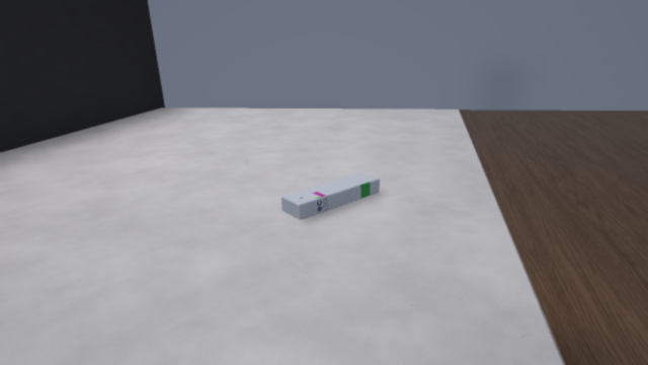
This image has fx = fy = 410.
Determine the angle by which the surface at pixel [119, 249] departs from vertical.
About 90°.
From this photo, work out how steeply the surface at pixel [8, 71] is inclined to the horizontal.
About 90°.
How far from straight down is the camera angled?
About 70°.
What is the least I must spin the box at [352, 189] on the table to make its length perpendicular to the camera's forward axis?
About 39°.
